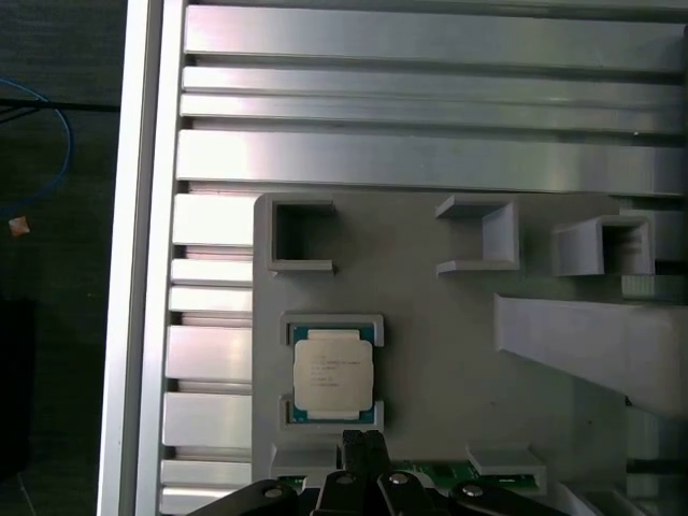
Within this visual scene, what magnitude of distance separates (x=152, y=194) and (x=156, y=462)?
0.529 feet

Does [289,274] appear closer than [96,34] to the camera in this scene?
Yes

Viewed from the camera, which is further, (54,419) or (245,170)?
(54,419)

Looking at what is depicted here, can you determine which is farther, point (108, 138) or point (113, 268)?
point (108, 138)

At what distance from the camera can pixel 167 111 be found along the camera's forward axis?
0.853 feet

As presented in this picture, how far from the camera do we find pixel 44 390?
1.11m

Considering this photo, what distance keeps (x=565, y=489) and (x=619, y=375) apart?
148 millimetres

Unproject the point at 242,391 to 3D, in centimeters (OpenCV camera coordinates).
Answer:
(-6.1, 7.7, 25.3)

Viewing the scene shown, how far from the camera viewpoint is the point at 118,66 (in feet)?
3.77

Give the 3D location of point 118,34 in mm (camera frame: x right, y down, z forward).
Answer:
(-618, -625, 1151)

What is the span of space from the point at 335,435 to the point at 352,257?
0.10m

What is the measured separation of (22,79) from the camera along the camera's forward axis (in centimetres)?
115.6

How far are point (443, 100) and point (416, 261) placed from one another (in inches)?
4.02

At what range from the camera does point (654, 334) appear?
11.3 centimetres

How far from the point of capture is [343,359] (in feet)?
0.76

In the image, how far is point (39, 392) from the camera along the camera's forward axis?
111.0cm

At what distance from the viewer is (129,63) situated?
0.858ft

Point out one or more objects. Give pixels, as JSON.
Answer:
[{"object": "green memory stick", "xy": [430, 471]}]
